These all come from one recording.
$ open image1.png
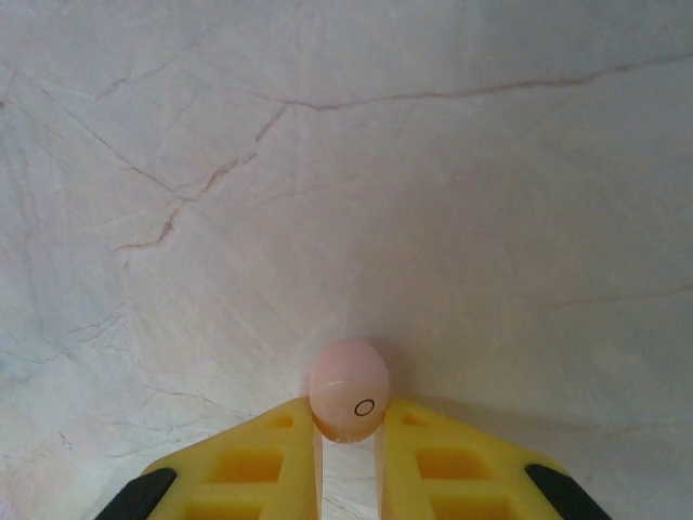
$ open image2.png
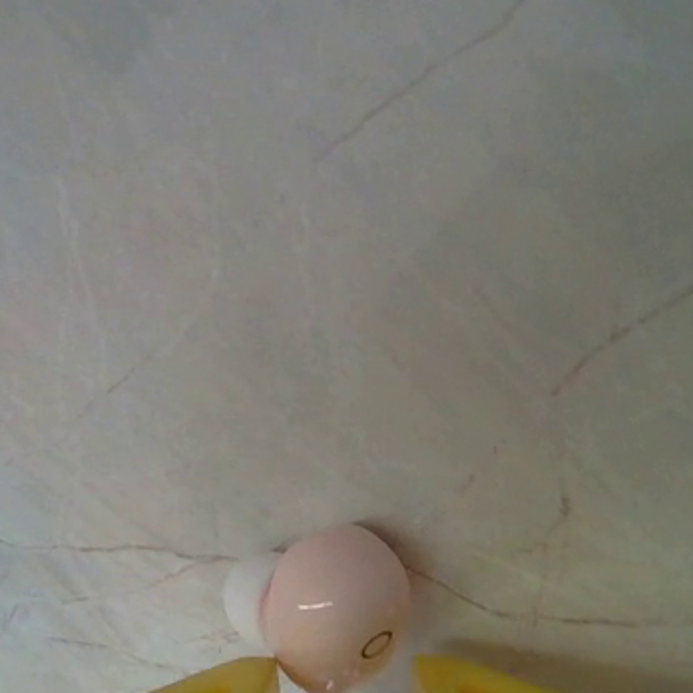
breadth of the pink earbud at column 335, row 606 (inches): 0.8
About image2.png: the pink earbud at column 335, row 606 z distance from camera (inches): 3.3
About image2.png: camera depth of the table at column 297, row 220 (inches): 2.8
